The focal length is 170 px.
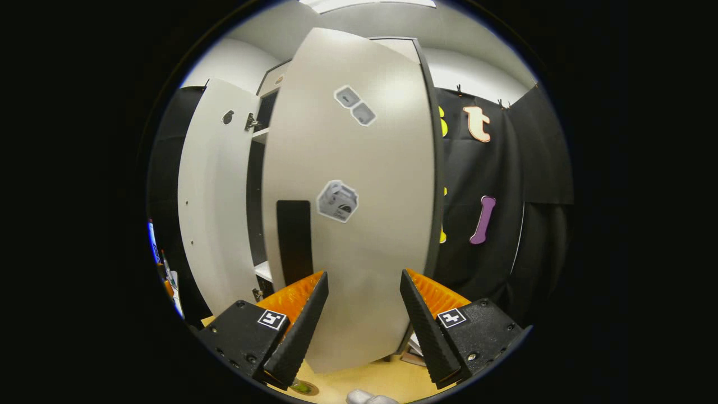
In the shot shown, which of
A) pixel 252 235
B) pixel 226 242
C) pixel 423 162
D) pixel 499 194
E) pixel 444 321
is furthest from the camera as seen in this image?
pixel 499 194

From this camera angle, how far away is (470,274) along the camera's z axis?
82.3cm

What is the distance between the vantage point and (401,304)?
0.929ft

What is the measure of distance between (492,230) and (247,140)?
126.1 centimetres

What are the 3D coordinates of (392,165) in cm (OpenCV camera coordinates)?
(4.9, -8.3, 23.9)

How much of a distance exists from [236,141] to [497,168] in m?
1.265

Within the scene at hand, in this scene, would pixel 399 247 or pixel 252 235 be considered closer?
pixel 399 247

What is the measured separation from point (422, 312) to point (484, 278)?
114.2 cm

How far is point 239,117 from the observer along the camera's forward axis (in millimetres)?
298

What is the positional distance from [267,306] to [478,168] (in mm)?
1069

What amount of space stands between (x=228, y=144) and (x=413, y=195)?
473mm

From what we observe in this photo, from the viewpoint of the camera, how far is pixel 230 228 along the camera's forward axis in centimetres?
34.4

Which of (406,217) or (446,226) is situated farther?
(446,226)

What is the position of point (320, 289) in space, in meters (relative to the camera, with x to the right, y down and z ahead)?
(-0.033, 0.069, 0.126)

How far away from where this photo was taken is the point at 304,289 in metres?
0.117

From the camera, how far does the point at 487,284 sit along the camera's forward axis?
790 millimetres

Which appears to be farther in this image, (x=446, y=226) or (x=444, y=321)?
(x=446, y=226)

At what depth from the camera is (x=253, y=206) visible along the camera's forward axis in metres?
0.428

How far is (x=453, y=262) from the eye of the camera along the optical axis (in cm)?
83.3

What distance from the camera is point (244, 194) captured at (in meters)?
0.386

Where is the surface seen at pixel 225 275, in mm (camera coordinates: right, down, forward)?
(-355, 179, 302)

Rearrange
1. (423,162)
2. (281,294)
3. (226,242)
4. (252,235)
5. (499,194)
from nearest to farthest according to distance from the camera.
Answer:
(281,294) < (423,162) < (226,242) < (252,235) < (499,194)

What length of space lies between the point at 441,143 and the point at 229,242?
21.40 inches
